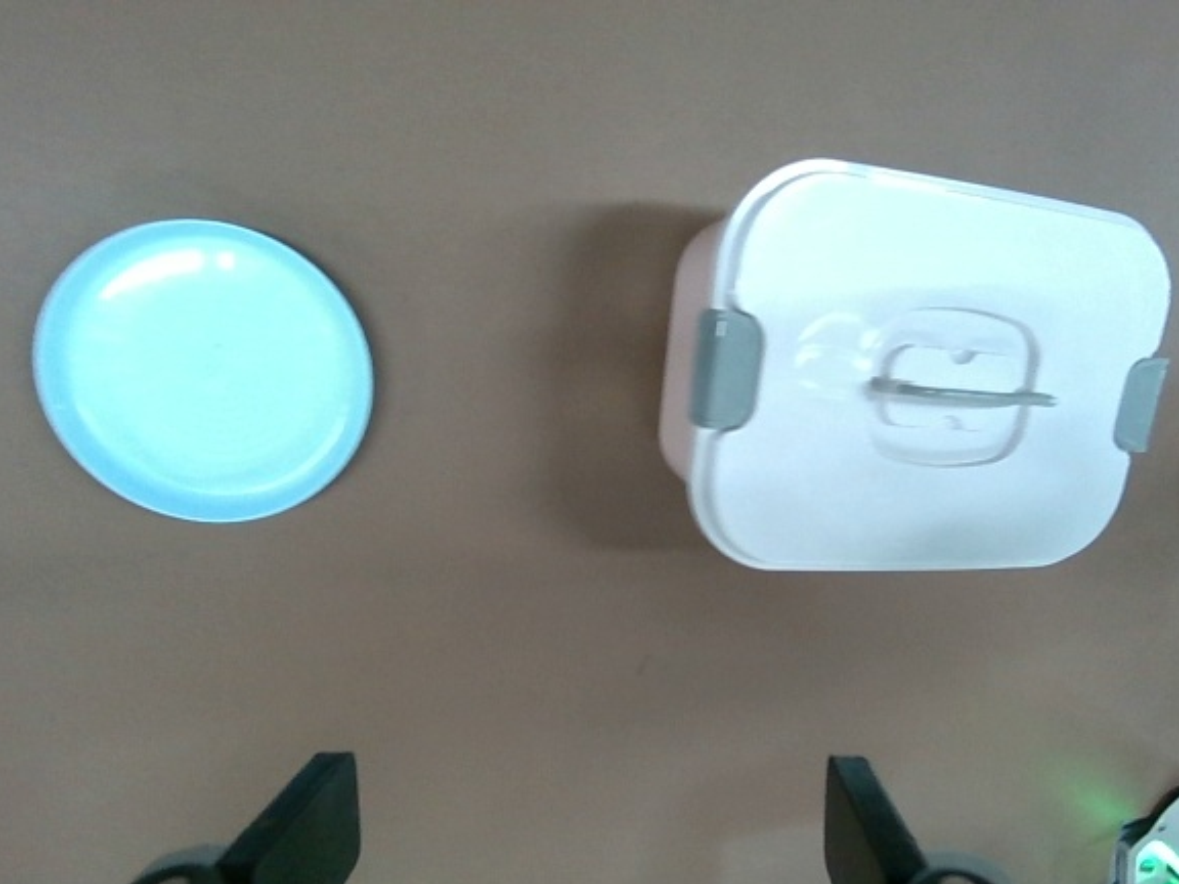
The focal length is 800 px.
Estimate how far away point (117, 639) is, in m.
0.524
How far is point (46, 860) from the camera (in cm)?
54.7
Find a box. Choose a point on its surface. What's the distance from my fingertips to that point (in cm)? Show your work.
Where the fingertips would meet: pixel (591, 799), depth ≈ 16.4 cm
Box: pixel (920, 471), depth ≈ 49.7 cm
Forward = object depth − fingertip depth = 49.7 − 16.4 = 33.3 cm
Right of the fingertips ≈ 18.5 cm
Down from the fingertips ≈ -8.0 cm
Total distance = √(forward² + right² + down²) = √(33.3² + 18.5² + (-8.0)²) = 38.9 cm
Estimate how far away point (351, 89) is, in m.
0.482
